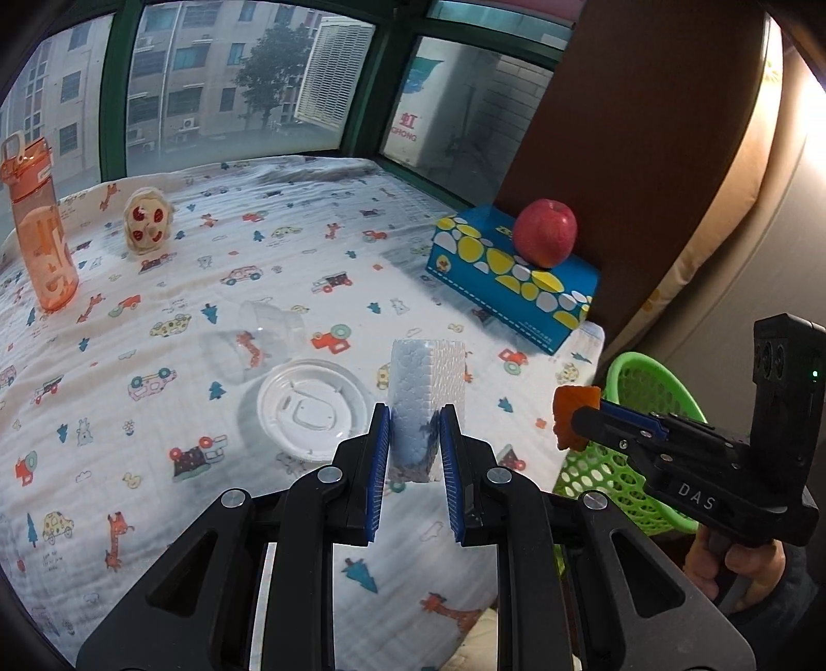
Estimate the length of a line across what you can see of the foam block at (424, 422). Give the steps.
True size ≈ 5.8 cm
Edges: (422, 482), (427, 339)
Size in the image = √((427 − 422)² + (482 − 339)²) = 143 px
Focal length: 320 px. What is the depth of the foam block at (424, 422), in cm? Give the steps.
Depth = focal length × true size / size in the image = 320 × 5.8 / 143 = 13.0 cm
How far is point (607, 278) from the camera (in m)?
0.439
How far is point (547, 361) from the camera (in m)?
0.384
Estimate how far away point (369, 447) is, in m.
0.090
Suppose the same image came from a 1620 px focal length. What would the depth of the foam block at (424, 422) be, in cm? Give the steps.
Depth = focal length × true size / size in the image = 1620 × 5.8 / 143 = 65.7 cm
